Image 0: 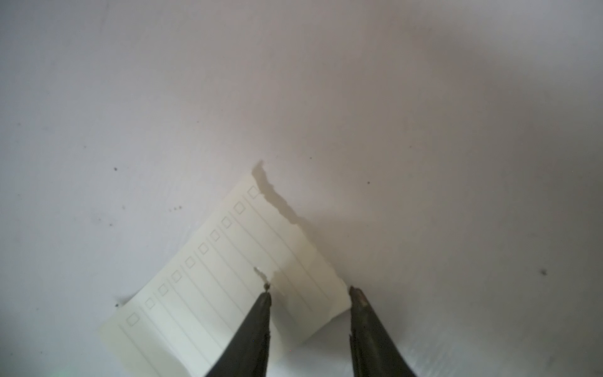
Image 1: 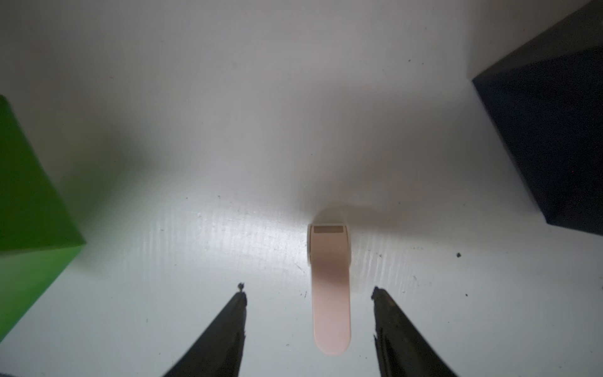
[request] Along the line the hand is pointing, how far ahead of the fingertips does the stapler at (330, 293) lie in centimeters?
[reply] ~1.9 cm
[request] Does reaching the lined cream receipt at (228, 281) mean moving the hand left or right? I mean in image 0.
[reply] left
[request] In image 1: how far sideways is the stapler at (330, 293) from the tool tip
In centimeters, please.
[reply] right by 1.3 cm
